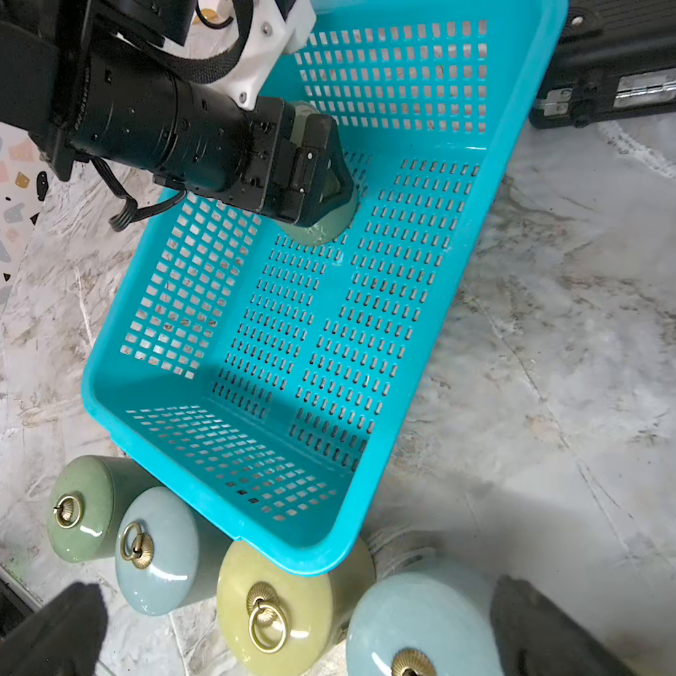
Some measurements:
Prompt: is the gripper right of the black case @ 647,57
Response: no

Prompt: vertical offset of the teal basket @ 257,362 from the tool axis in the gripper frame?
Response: 3.3 in down

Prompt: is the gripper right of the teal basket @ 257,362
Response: yes

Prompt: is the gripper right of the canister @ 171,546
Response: yes

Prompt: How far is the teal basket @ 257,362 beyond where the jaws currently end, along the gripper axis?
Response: 11.4 in

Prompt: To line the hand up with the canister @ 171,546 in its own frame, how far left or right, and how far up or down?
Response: 3.5 in left, 5.6 in down

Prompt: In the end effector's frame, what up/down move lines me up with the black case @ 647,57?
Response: 5.2 in up

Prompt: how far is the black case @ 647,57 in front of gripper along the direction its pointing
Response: 9.6 in

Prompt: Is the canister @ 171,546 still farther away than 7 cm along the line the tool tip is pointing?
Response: yes

